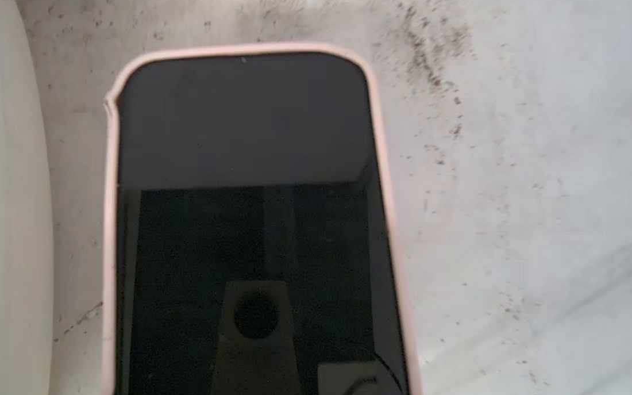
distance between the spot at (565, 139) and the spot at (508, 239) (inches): 2.4
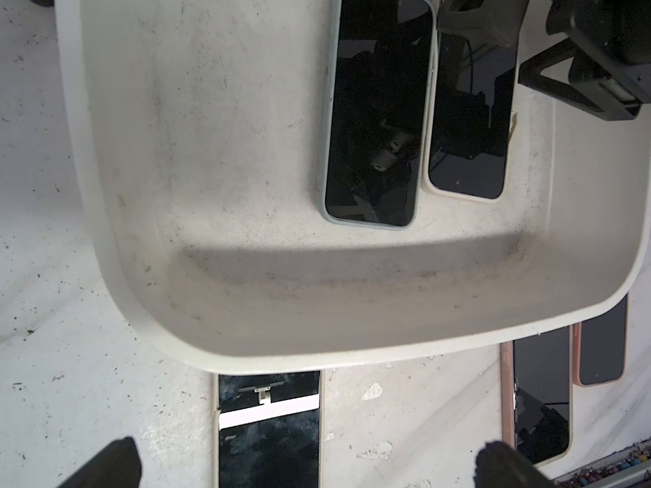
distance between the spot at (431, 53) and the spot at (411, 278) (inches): 6.2
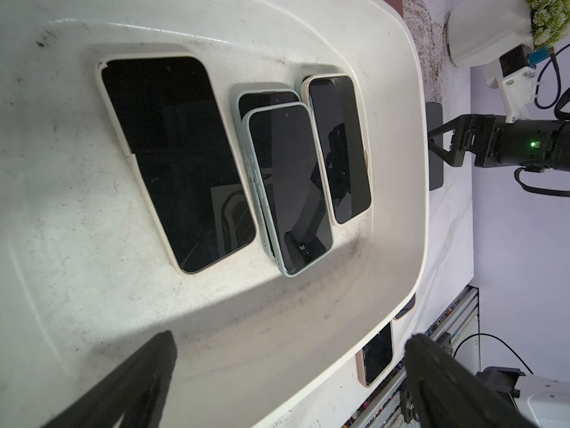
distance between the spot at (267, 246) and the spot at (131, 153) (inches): 5.2
